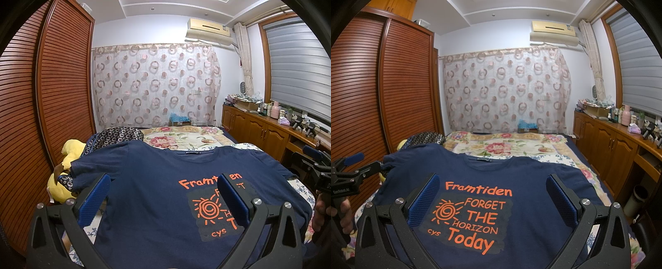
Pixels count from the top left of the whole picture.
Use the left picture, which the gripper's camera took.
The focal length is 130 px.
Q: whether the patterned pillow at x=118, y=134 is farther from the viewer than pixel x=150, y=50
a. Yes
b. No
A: b.
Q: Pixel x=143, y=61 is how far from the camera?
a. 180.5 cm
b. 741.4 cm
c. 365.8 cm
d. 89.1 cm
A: a.
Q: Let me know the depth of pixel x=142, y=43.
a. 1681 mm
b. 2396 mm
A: a.
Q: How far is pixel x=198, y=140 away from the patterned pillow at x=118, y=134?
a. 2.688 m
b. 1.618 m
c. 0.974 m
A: c.
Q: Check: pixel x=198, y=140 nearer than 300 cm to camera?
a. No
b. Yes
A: b.
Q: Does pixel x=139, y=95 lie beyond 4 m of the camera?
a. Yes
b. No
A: b.
